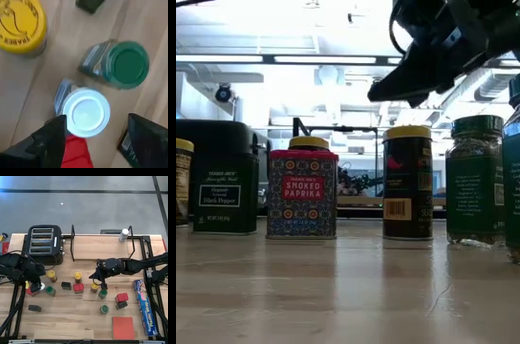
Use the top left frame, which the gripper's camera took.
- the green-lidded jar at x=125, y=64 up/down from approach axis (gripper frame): 2.9 cm up
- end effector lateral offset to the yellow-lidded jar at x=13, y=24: 6.0 cm left
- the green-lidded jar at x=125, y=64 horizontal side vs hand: right
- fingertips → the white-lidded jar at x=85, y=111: 2.8 cm
